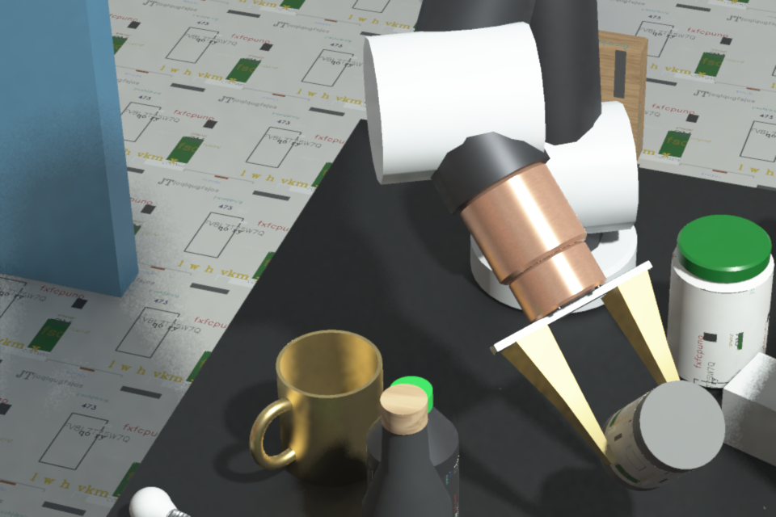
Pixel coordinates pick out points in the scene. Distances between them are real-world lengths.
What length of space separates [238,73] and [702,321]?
6.627 ft

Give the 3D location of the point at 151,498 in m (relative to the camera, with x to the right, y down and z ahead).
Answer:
(-0.174, 0.176, 1.699)

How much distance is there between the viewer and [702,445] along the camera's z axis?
5.145ft

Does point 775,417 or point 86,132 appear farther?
point 86,132

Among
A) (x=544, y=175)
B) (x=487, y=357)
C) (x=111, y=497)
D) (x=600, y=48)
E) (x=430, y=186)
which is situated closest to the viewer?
(x=544, y=175)

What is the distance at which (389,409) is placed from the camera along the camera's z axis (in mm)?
1466

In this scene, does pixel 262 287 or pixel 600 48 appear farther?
pixel 600 48

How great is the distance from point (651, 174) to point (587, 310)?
0.673ft

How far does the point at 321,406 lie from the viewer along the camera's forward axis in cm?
170.1

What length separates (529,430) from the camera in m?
1.794

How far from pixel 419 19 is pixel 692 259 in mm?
286

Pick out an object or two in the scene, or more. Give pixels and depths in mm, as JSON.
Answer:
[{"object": "jar", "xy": [719, 298], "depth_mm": 1768}, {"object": "mug", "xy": [323, 421], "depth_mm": 1709}]

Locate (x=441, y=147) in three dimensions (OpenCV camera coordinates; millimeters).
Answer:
(38, -78, 1619)

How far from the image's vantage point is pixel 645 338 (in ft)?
5.365

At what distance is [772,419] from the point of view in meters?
1.732

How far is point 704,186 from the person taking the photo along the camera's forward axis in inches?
80.67

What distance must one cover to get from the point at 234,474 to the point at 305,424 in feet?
0.276

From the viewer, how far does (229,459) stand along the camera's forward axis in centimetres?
177.7
